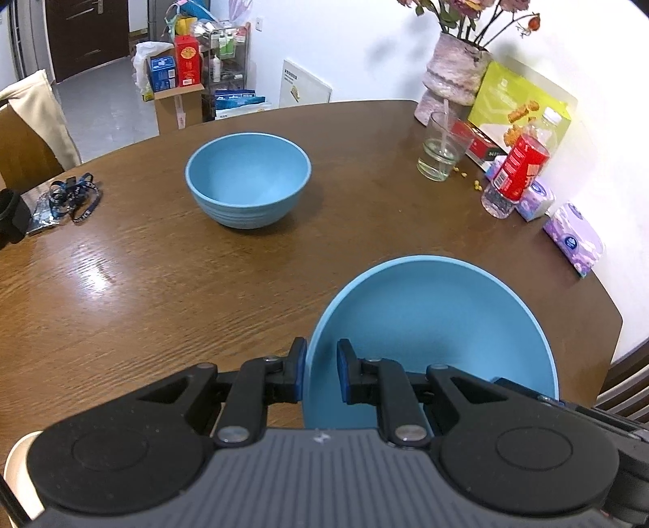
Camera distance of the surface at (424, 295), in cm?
18.2
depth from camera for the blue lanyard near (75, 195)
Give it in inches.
13.0
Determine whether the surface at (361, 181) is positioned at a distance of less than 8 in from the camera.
no
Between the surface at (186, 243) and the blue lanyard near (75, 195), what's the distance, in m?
0.223
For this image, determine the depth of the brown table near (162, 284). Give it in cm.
30.4
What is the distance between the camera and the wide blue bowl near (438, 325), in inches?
7.4
